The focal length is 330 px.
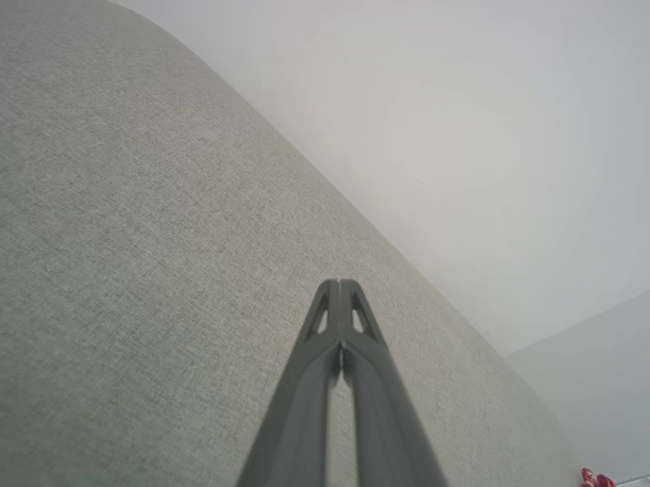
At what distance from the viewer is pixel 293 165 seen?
0.386m

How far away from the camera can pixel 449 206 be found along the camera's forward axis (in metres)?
0.624

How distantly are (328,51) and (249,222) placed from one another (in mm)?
373

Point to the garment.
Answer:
[596,479]

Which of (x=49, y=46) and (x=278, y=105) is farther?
(x=278, y=105)

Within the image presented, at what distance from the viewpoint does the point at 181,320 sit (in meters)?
0.190

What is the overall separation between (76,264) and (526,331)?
34.79 inches

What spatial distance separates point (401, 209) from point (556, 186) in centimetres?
28.0

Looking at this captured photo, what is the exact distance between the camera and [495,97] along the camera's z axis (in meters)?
0.503

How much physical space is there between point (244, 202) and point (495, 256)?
22.84 inches

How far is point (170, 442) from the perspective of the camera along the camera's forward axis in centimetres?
15.9

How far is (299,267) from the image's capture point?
10.82 inches

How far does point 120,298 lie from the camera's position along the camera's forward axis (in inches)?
6.90

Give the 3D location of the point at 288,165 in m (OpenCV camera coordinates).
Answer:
(-0.041, -0.089, 0.378)

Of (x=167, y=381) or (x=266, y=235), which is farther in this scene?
(x=266, y=235)

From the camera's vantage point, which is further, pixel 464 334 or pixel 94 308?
pixel 464 334

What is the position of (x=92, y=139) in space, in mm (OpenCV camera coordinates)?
(-152, -68, 219)

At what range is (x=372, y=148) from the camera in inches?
22.80
